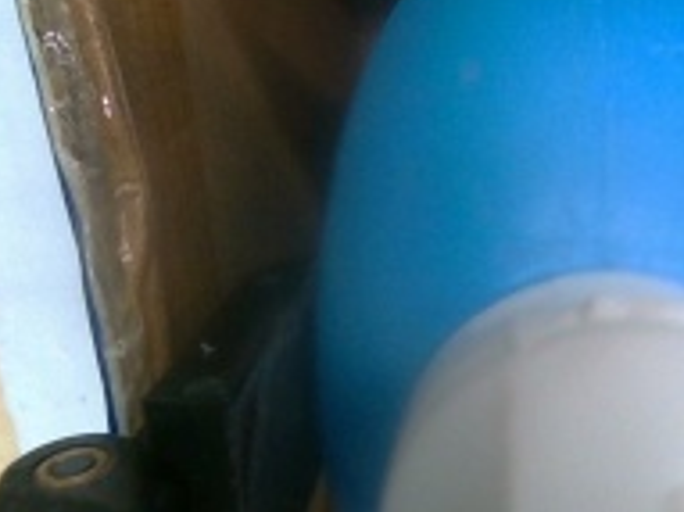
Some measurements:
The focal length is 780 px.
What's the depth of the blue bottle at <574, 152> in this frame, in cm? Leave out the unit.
7.2

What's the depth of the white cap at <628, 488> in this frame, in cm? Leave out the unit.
5.2

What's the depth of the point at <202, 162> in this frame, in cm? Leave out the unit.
10.4

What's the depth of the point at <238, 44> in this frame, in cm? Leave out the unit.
12.1

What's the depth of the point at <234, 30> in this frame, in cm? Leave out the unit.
12.0

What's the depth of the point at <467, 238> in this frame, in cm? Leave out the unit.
7.3

